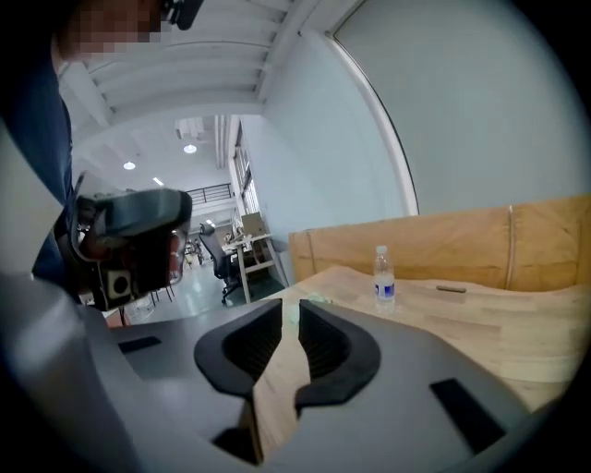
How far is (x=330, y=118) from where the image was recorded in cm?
75.9

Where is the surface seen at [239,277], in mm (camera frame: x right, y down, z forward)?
(-840, 680, 2017)

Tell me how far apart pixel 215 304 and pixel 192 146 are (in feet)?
19.597

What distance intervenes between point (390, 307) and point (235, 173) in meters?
6.661

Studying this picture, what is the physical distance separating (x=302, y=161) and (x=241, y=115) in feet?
4.085

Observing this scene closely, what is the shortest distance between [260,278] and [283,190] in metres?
1.673

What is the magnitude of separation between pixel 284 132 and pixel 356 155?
3.104 feet

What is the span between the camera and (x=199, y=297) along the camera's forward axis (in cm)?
221.8

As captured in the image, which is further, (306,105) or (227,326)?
(306,105)

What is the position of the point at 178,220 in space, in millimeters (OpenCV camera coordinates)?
(-92, -11, 92)

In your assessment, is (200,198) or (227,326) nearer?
(227,326)

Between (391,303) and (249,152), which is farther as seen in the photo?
(249,152)

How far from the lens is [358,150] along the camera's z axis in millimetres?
674

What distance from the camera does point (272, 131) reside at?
4.873 feet

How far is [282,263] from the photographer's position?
1.717 metres

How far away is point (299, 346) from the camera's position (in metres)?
0.361

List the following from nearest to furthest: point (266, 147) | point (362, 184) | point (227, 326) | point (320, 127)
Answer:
point (227, 326), point (362, 184), point (320, 127), point (266, 147)

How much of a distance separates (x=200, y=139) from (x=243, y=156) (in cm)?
215.4

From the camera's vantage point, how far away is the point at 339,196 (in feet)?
2.959

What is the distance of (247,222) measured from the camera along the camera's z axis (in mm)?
2398

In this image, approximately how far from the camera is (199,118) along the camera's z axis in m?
3.332

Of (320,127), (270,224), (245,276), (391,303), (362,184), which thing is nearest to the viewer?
(391,303)

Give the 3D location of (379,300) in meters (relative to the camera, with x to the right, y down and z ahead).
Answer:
(0.285, 0.223, 0.394)
